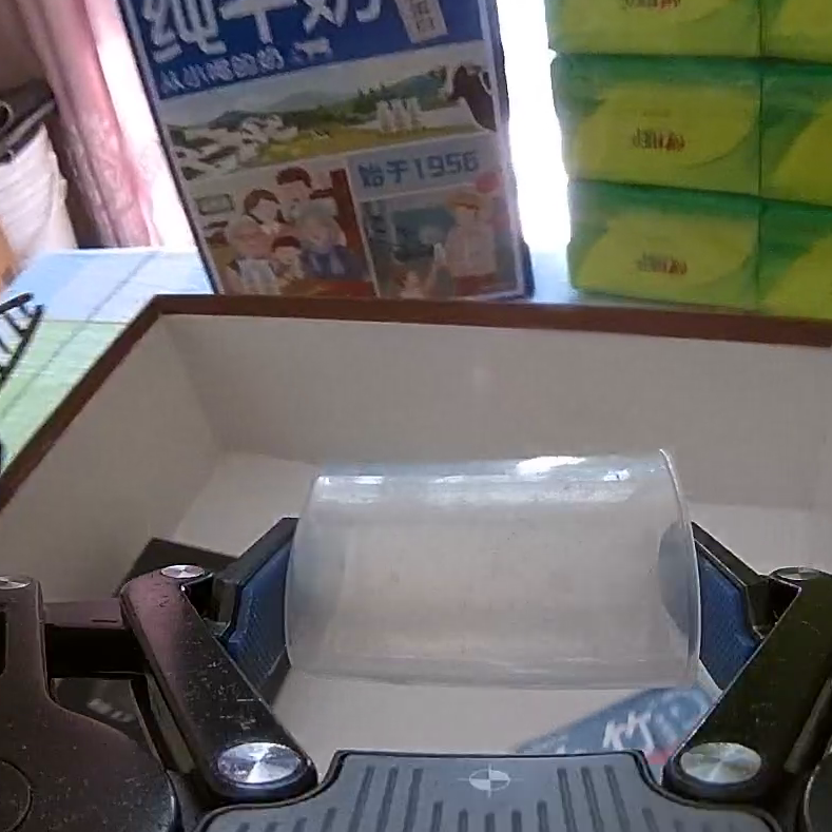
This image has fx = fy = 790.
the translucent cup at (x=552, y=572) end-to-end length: 63 millimetres.
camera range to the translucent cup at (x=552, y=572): 116 millimetres.
